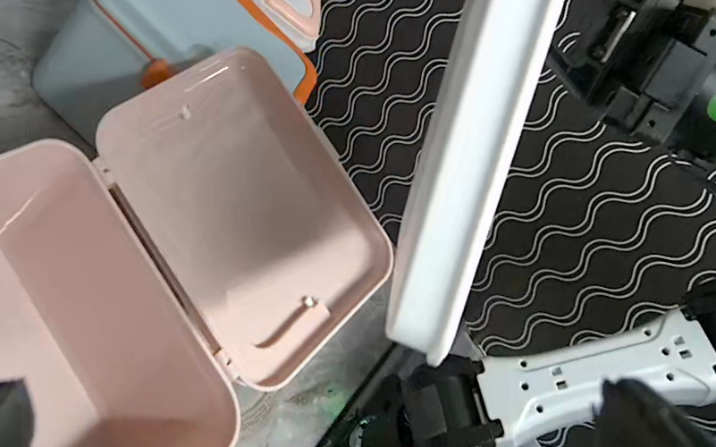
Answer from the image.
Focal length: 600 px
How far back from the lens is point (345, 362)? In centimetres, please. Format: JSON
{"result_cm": 69.5}

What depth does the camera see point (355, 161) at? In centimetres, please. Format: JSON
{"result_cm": 91.0}

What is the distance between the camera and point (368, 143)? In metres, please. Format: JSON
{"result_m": 0.890}

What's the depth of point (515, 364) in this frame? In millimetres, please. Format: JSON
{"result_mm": 591}

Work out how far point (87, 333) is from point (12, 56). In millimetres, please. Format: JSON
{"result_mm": 261}

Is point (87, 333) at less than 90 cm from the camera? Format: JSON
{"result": true}

